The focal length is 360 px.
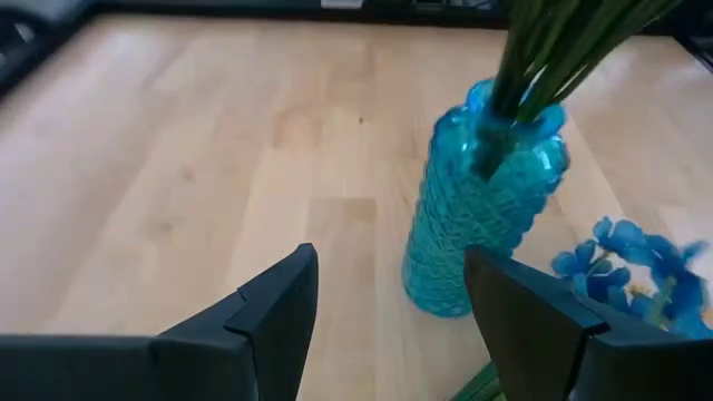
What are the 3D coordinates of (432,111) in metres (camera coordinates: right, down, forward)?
(0.071, -0.089, 0.348)

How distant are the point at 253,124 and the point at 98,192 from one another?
13.3 cm

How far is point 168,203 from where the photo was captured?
0.27m

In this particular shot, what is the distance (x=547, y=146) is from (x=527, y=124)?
1.3 centimetres

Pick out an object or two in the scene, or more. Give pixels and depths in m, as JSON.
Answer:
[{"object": "vase", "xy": [480, 201], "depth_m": 0.141}]

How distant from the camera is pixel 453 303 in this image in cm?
20.3

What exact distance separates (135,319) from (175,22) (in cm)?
39.5

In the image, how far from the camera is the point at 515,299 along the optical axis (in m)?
0.08

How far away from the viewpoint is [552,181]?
0.13 metres

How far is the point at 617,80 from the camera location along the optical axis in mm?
391

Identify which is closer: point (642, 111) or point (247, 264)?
point (247, 264)

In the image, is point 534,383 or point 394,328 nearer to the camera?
point 534,383

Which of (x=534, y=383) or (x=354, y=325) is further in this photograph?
(x=354, y=325)

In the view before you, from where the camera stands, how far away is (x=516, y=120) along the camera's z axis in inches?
4.77

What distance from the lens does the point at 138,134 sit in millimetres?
317

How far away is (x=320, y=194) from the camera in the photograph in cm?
27.7

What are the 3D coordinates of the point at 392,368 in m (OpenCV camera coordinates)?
(0.018, 0.091, 0.199)

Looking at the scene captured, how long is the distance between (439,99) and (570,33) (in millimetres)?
274
